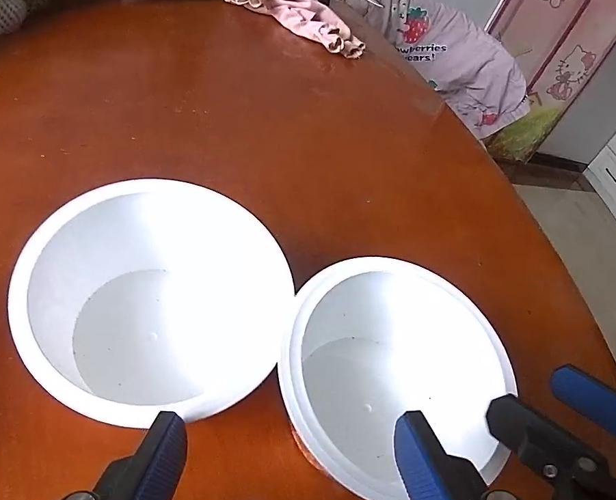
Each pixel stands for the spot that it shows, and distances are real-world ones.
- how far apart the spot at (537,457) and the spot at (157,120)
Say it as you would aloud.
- Thirty-one centimetres.
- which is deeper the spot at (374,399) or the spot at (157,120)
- The spot at (157,120).
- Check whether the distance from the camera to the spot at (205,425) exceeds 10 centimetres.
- Yes.
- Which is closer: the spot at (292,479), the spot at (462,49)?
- The spot at (292,479).
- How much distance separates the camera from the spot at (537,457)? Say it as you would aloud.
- Twelve centimetres.
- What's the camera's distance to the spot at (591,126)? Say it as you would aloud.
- Two hundred fourteen centimetres.
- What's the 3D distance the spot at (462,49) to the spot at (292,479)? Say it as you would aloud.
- One hundred twenty-three centimetres.
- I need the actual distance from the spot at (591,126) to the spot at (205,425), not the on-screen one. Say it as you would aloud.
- Two hundred eighty-four centimetres.
